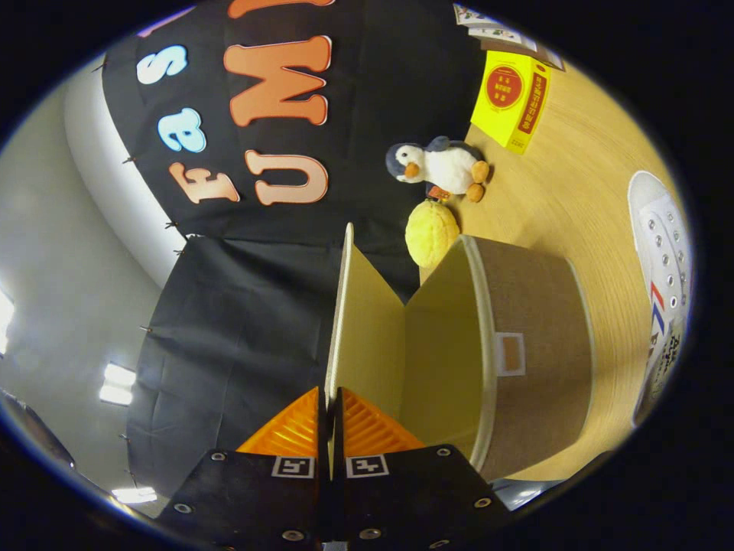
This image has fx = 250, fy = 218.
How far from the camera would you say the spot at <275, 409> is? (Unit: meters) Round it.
I'd say 0.81 m.
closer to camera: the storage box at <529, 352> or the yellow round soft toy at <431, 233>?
The storage box sits closer.
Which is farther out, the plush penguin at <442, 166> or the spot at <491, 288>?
That would be the plush penguin at <442, 166>.
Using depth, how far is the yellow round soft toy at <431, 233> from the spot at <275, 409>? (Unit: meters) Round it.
Roughly 0.92 m.
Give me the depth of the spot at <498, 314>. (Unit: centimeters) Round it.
18 cm or so.
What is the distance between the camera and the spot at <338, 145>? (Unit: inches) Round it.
It's roughly 27 in from the lens.
